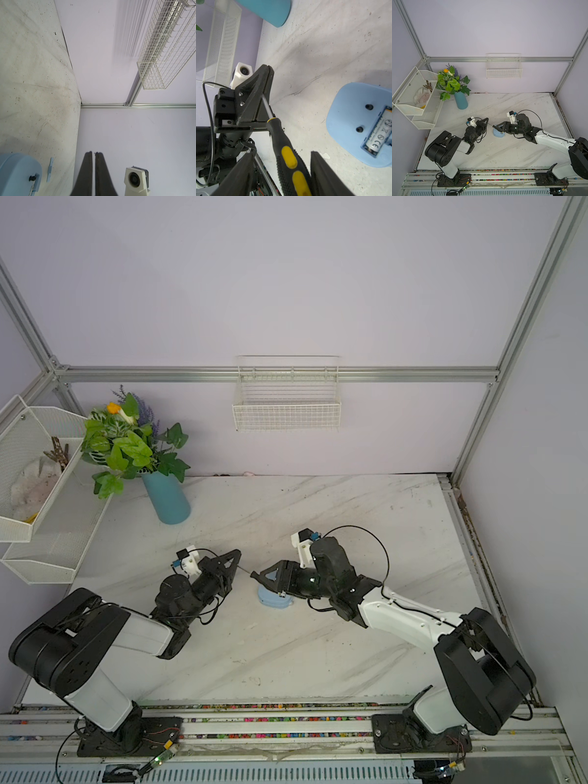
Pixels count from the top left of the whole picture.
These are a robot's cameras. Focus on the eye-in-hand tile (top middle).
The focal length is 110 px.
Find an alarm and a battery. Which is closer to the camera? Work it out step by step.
Alarm: at (350, 122), depth ≈ 15.4 cm
Battery: at (381, 130), depth ≈ 12.9 cm
Comparison: 12.9 < 15.4
Closer: battery
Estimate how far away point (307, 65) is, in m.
0.290
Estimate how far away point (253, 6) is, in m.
0.356
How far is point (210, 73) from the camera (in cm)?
52.3
